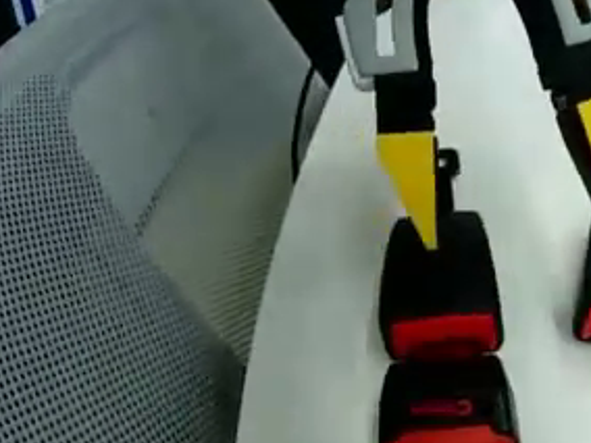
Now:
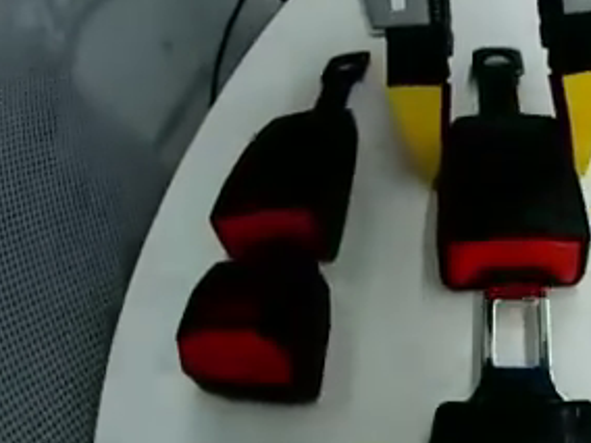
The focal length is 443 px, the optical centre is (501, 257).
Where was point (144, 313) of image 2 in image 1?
[273, 408]
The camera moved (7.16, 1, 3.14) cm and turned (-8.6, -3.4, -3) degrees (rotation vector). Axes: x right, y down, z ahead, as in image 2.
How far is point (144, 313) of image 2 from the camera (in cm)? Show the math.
In image 1: (273, 408)
Lens distortion: too large to triangulate
Depth by eye ≈ 15.7 cm
